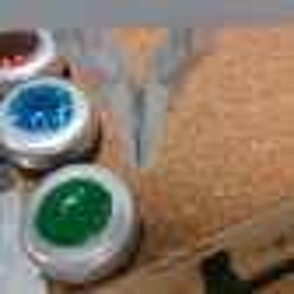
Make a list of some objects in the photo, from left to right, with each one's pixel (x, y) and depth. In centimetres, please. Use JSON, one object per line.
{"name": "round tin with red contents", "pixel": [26, 54], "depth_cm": 27.5}
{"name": "round tin with blue contents", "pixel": [47, 124], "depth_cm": 23.6}
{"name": "round tin with green contents", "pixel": [78, 225], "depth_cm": 19.8}
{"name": "black clip", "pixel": [218, 278], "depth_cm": 27.7}
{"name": "wooden board", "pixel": [225, 155], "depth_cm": 26.1}

